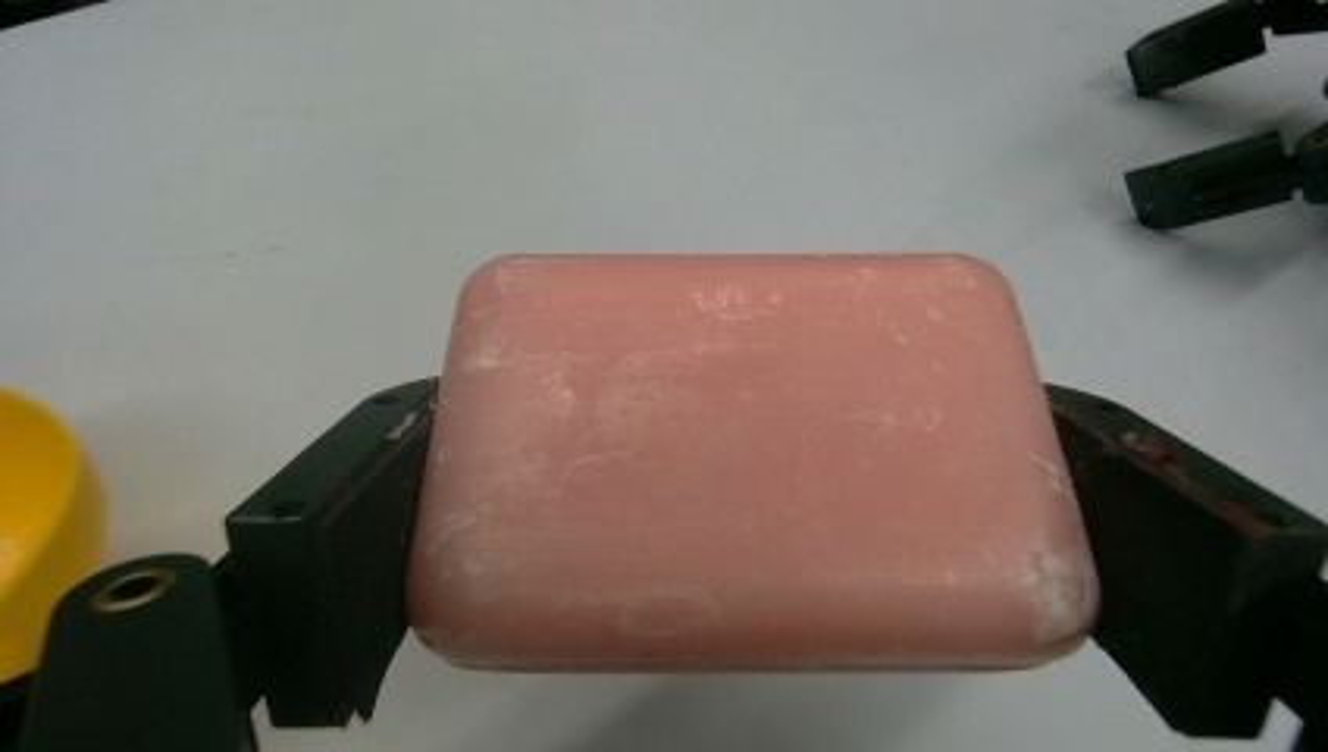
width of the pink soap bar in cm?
4.8
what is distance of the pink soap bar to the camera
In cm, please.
7.3
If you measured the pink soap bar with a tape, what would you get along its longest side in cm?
7.0
